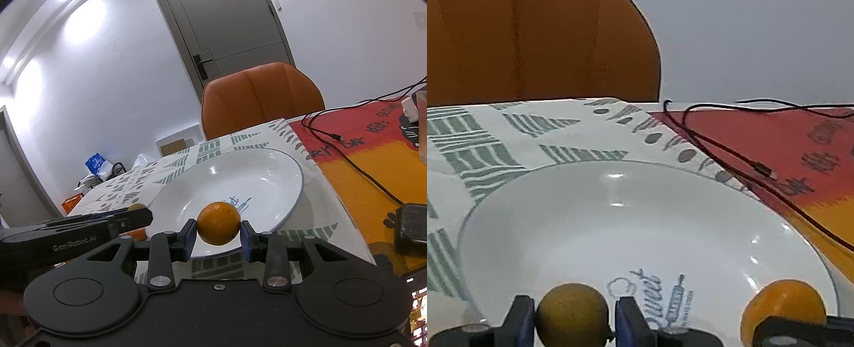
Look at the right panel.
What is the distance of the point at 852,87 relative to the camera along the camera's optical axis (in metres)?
0.857

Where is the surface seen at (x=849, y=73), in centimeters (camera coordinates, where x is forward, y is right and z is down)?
(85.6, 39.8, -18.9)

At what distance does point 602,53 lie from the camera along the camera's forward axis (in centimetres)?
81.8

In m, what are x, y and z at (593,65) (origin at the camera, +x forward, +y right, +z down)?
(0.823, -0.078, -0.185)

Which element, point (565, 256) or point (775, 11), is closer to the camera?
point (565, 256)

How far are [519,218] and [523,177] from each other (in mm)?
31

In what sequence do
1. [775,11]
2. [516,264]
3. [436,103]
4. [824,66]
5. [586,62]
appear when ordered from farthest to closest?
[775,11]
[824,66]
[586,62]
[436,103]
[516,264]

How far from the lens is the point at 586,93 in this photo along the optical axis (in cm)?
83.0

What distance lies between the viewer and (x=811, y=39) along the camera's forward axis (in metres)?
0.916

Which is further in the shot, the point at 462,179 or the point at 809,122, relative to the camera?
the point at 809,122

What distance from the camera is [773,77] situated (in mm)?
1017

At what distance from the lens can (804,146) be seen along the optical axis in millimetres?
577

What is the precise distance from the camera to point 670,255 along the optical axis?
307mm

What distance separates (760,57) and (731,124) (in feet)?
1.674

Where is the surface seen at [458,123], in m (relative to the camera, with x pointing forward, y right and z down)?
(0.441, -0.171, -0.049)

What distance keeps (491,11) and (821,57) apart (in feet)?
2.032

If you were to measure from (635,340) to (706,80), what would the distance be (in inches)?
44.47

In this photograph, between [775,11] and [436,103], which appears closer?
[436,103]

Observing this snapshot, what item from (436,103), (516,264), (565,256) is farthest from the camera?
(436,103)

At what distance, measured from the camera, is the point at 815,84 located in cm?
93.2

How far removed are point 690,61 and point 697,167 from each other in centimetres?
87.5

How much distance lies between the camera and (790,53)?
3.173 feet

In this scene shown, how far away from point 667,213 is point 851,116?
0.552 m
